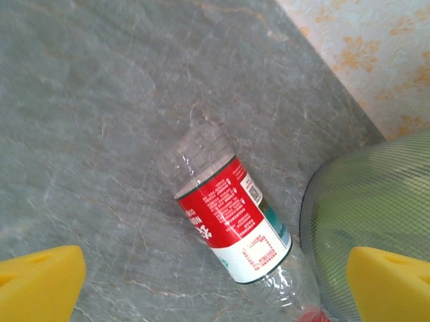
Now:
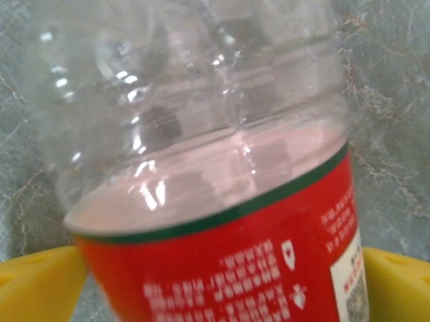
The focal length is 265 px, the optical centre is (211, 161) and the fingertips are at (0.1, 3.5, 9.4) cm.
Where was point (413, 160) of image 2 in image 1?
[270, 157]
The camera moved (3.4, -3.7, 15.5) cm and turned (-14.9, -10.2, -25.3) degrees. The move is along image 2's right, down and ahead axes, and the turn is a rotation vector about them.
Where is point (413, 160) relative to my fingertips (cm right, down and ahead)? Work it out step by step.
Match in image 1: (270, 157)
Lens distortion: small
Corrected for the turn = (270, 157) rotated by (14.9, 10.2, 25.3) degrees = (334, 125)
Parallax in x = 334 − 413 = -79 px
Pixels from centre = 334 − 211 = 123 px
Depth = (focal length × move right − pixels from centre × move ahead) ÷ parallax = (265 × 3.4 − 123 × 15.5) ÷ (-79) = (901 − 1906.5) ÷ (-79) = -1005.5 ÷ (-79) = 12.7 cm
Right of the camera = (x − centre x) × depth ÷ focal length = (413 − 211) × 12.7 ÷ 265 = 9.7 cm
Down from the camera = (y − centre y) × depth ÷ focal length = (160 − 161) × 12.7 ÷ 265 = 0.0 cm
Offset = (right, down, depth) − fingertips = (9.7, 0.0, 12.7) − (0.1, 3.5, 9.4) = (9.6, -3.5, 3.3) cm
Is that point where the fingertips would close? no
